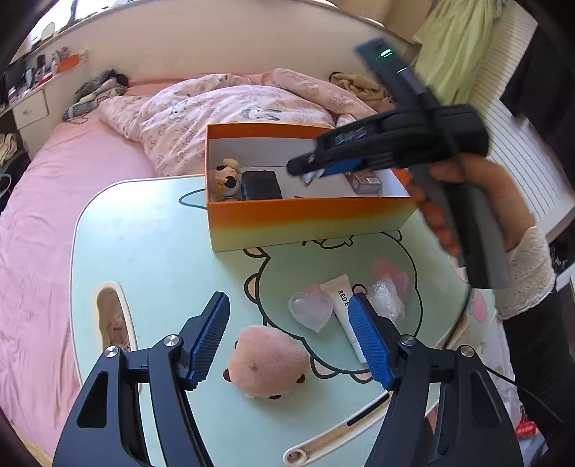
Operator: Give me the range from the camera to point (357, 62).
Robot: 90.3 cm
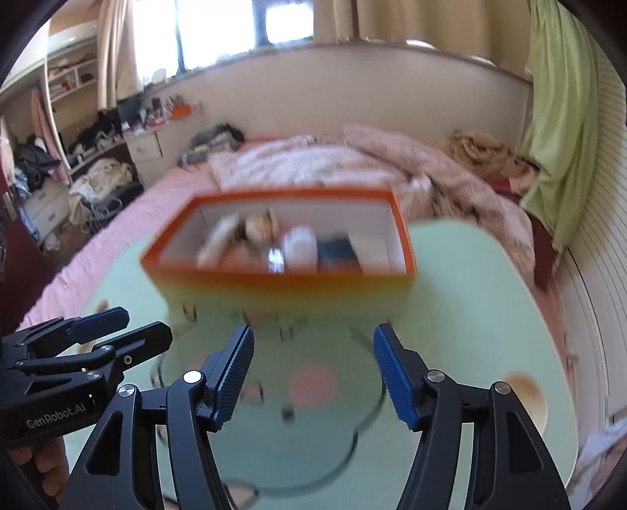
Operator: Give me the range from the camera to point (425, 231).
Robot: 29.4 cm
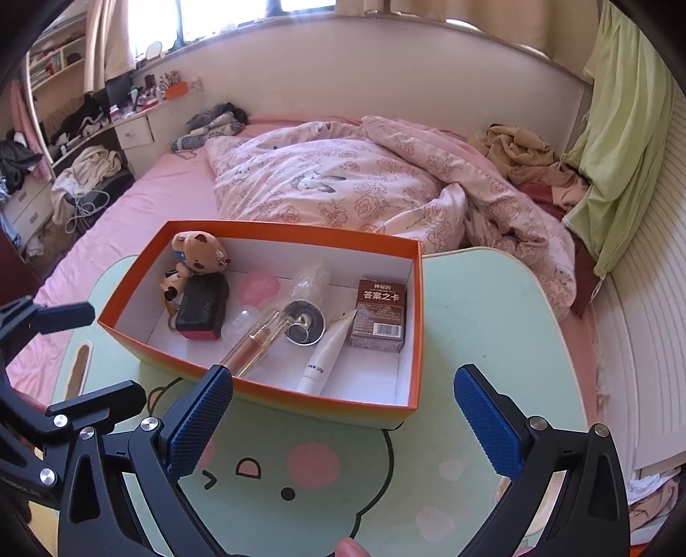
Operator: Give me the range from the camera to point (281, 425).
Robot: 17.3 cm
